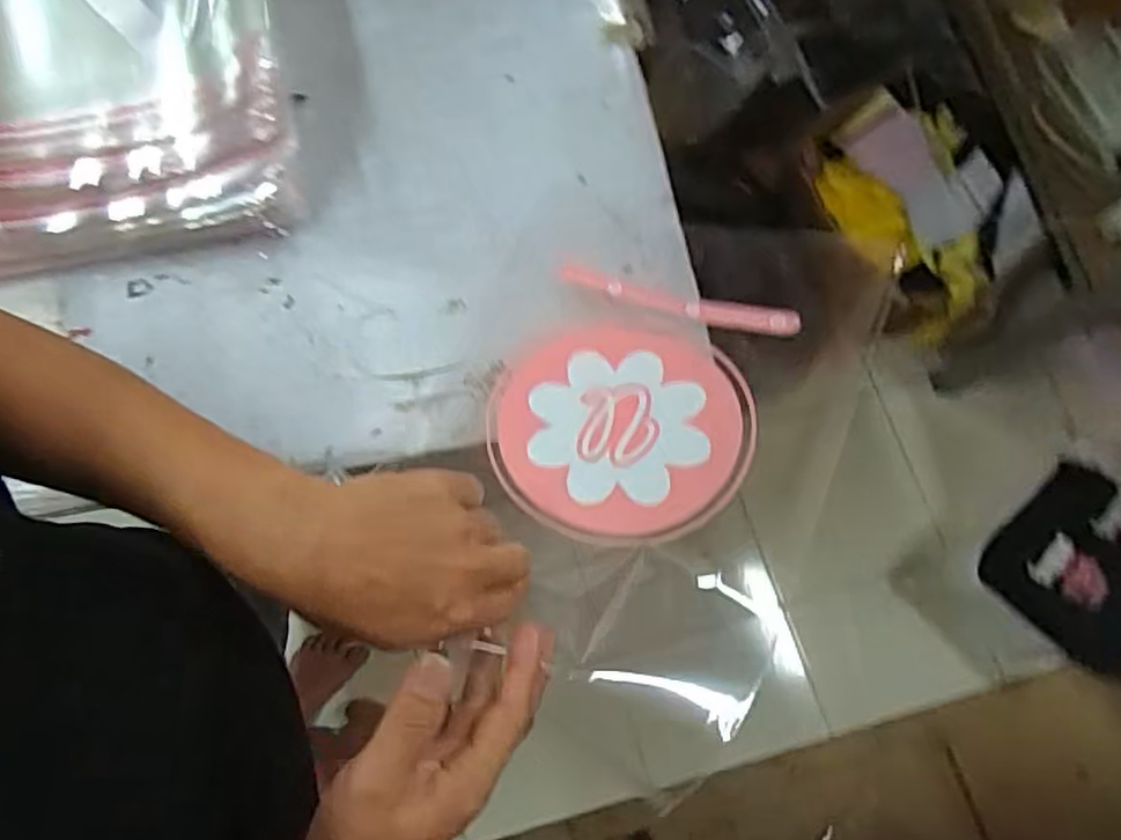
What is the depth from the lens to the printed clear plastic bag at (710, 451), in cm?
49.5
